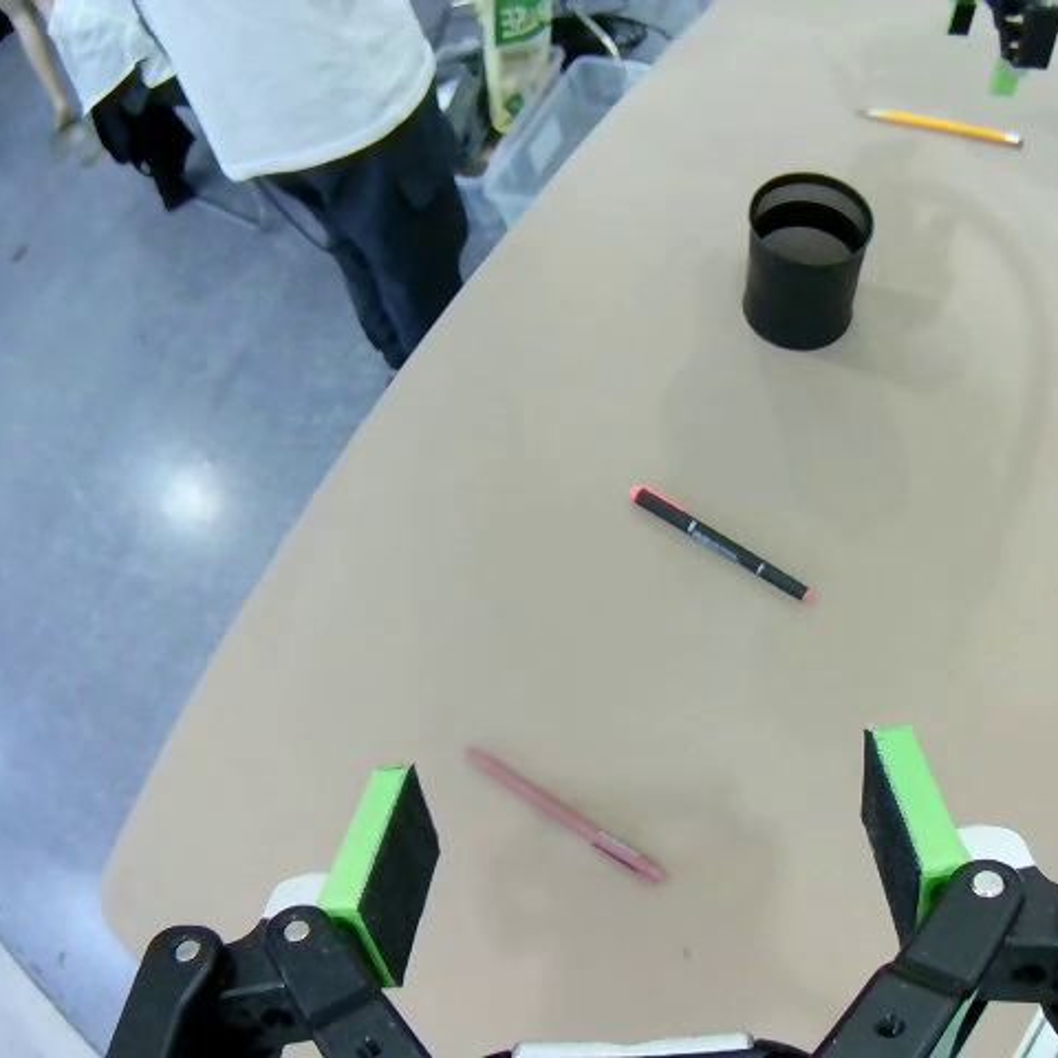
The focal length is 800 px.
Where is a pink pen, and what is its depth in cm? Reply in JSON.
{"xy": [486, 761], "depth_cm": 48.1}
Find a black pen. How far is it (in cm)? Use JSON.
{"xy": [646, 497], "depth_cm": 52.5}
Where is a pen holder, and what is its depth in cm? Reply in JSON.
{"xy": [810, 221], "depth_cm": 51.7}
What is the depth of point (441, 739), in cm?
49.3
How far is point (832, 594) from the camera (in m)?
0.502
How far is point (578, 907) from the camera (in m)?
0.450
